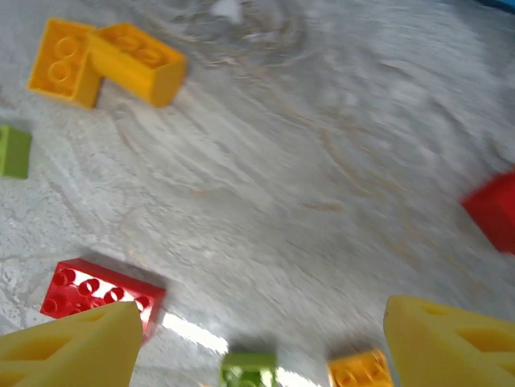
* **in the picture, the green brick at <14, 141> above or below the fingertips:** above
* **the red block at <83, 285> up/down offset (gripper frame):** down 2.1 inches
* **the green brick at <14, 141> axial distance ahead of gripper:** 4.9 inches
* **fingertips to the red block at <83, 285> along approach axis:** 2.9 inches
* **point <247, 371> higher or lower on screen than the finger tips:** lower
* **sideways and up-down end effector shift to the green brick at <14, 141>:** left 6.1 inches, then up 0.7 inches
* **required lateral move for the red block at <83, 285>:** left
